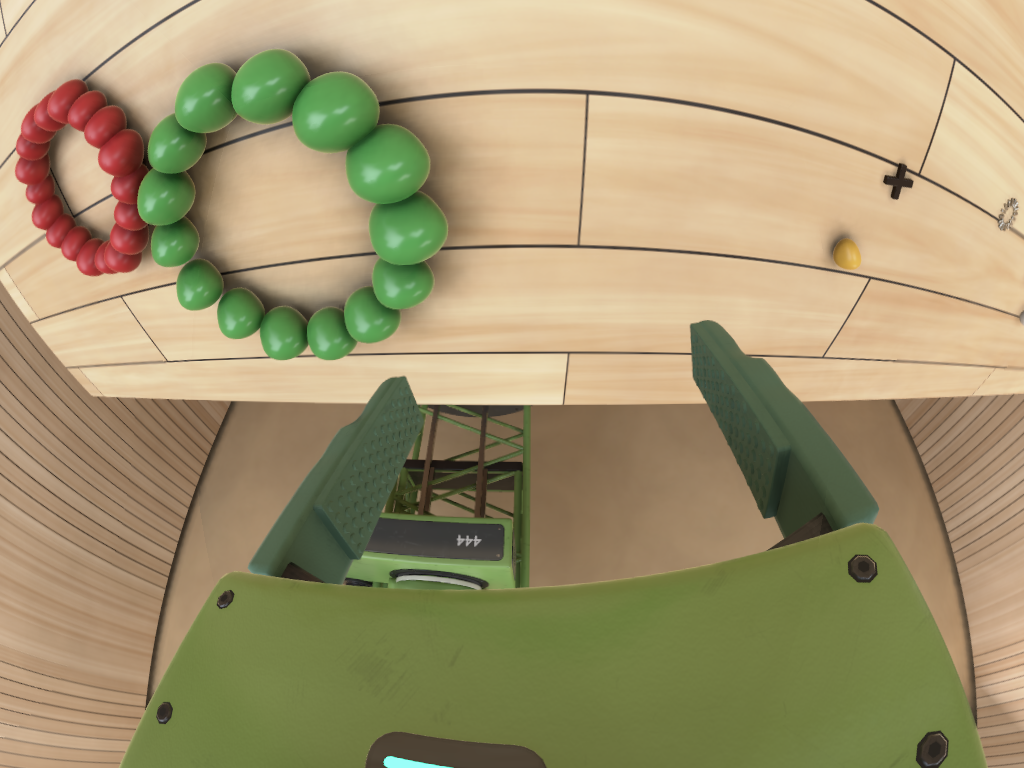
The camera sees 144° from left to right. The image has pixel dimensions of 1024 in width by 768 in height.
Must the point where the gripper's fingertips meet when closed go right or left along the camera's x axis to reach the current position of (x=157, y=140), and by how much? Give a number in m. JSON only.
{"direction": "left", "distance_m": 0.194}

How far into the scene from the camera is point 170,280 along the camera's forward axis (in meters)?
0.235

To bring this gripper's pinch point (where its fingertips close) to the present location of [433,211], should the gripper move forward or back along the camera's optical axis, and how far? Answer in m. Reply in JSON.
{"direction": "forward", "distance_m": 0.038}

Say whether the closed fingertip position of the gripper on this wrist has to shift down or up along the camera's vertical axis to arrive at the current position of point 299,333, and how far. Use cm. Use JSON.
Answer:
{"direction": "up", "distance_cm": 3.1}

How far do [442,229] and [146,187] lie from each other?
0.181 metres

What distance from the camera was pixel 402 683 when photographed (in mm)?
37

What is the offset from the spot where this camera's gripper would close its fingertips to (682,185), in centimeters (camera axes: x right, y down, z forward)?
(7.9, -10.4, 4.3)

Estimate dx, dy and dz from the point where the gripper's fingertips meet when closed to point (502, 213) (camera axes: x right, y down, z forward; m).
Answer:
(-0.018, -0.090, 0.064)

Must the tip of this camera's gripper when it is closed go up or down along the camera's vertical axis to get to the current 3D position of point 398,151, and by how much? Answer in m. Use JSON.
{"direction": "up", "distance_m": 0.097}

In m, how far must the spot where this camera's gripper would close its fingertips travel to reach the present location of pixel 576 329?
0.139

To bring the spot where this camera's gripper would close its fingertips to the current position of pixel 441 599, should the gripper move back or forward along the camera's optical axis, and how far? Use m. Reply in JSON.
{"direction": "back", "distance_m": 0.098}

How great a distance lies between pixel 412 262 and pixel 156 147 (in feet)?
0.525

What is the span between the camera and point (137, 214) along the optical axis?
0.167 metres

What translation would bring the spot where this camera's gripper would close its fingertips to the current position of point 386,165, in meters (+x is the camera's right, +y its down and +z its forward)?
(-0.066, -0.090, 0.006)

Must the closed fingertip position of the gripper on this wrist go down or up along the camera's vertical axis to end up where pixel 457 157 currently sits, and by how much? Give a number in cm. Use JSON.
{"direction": "up", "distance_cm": 11.2}

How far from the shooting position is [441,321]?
0.274 meters

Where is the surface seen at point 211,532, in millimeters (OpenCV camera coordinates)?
(-1148, 567, 1194)

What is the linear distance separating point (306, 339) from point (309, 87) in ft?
0.554

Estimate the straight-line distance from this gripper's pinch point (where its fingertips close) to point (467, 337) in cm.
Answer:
14.9

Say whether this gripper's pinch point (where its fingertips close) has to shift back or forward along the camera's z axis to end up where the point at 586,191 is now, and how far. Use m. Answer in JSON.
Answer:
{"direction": "forward", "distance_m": 0.051}
